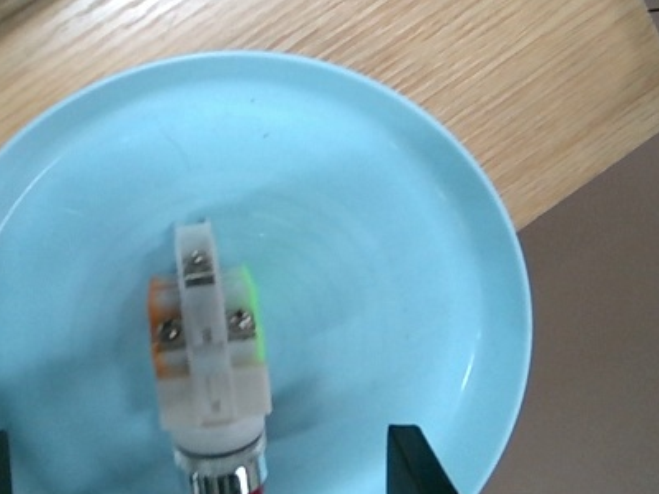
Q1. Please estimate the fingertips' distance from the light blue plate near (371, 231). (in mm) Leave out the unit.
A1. 87

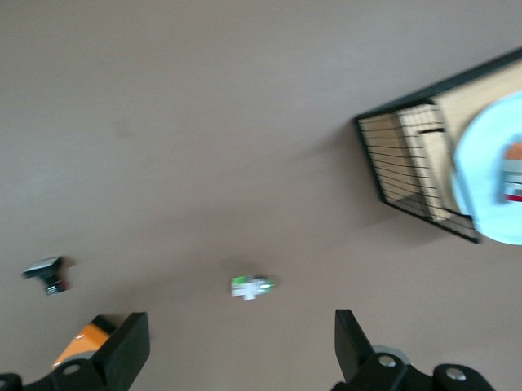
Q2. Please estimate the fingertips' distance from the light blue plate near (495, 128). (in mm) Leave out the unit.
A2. 387

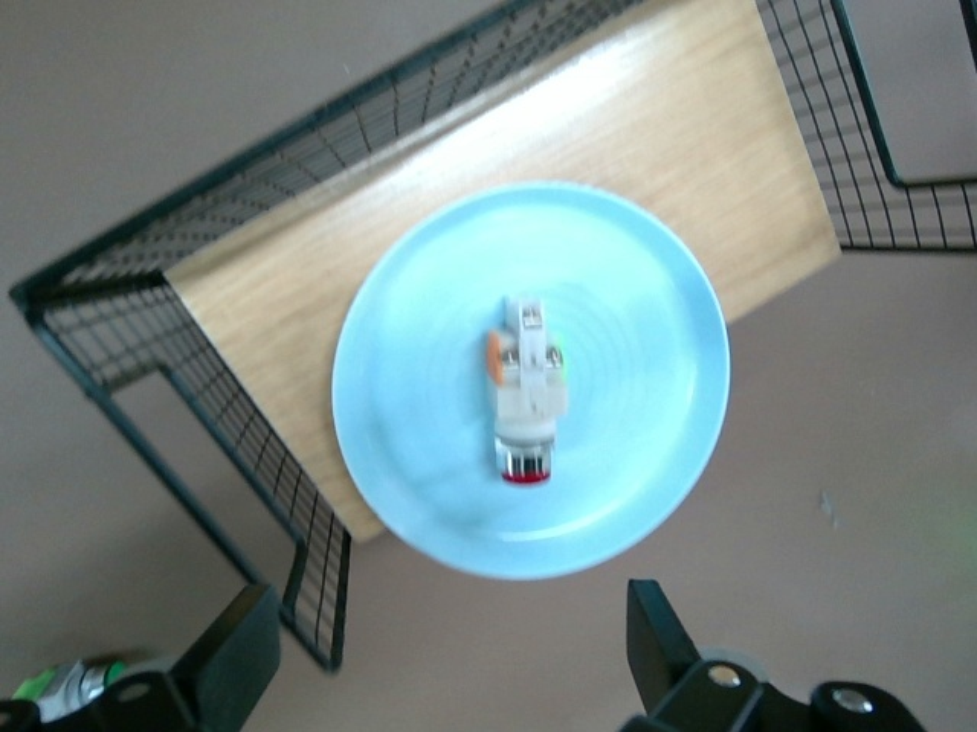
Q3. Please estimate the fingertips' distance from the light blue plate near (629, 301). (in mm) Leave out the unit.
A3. 175

